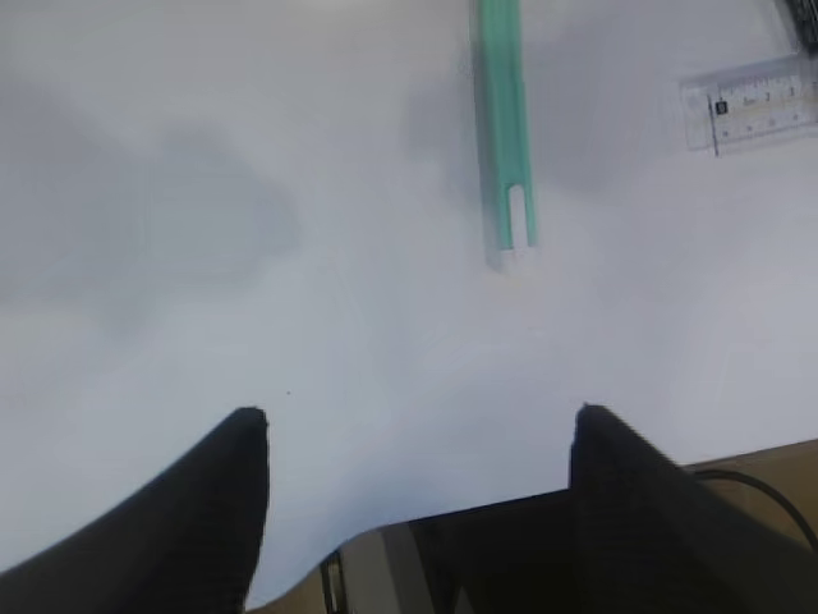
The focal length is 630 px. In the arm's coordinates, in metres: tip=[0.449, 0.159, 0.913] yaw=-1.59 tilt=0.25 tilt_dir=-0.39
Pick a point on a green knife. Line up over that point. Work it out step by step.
Green knife: at (502, 140)
Spot straight below the gripper: (385, 316)
Error right in the image: about 0.046 m
Error up in the image: about 0.072 m
Image right, in the arm's axes = (cos(yaw), sin(yaw)) = (cos(-1.59), sin(-1.59)) = (-0.019, -1.000)
Image up, in the arm's axes = (-sin(yaw), cos(yaw)) = (1.000, -0.019)
Move = error right * image right + error up * image up = 0.046 * (-0.019, -1.000) + 0.072 * (1.000, -0.019) = (0.071, -0.047) m
New position = tip + move = (0.449, 0.159) + (0.071, -0.047) = (0.520, 0.112) m
Length of the move = sqrt(0.071^2 + (-0.047)^2) = 0.085 m
Lined up already (within 0.02 m)? 0.085 >= 0.02, so no
